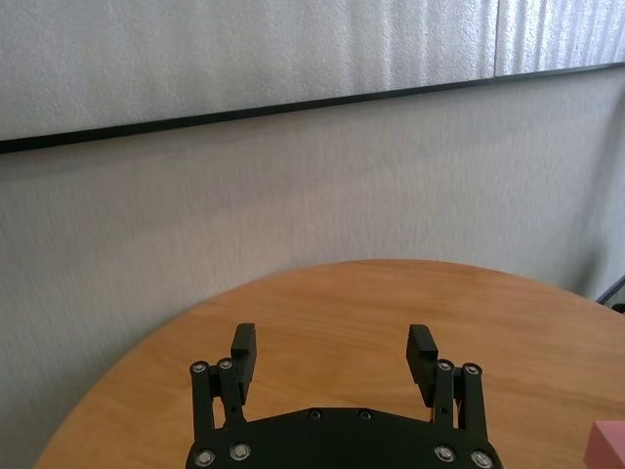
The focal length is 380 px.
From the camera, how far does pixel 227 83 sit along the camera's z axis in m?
0.469

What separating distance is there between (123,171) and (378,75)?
406 millimetres

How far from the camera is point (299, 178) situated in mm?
594

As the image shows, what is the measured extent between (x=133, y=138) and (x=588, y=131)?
4.384 ft

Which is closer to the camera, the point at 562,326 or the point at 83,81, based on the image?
the point at 83,81

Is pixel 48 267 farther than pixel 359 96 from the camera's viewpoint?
No

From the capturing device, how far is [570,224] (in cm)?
129.7

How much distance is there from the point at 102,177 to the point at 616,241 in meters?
2.002

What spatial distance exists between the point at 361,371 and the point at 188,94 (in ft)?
1.192

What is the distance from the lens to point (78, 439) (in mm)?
336

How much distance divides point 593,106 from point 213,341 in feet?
4.346

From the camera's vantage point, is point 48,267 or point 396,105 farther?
point 396,105

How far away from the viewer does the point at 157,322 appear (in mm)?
515

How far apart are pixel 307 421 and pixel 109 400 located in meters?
0.352

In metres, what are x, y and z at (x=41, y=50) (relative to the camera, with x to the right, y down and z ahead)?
(-0.249, -0.176, 0.355)

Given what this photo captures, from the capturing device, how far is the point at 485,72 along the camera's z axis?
0.763 metres

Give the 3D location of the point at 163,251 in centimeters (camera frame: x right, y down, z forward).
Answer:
(-18.8, 1.7, 49.7)

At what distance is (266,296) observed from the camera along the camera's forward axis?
54.1 cm

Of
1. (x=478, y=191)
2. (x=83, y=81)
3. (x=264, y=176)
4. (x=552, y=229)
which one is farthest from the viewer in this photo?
(x=552, y=229)

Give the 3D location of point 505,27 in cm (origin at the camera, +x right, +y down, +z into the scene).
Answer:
(39.1, -41.7, 75.2)

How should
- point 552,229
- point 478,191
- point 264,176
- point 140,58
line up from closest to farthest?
point 140,58, point 264,176, point 478,191, point 552,229

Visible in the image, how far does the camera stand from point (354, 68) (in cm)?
57.6

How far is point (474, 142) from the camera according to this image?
2.762ft
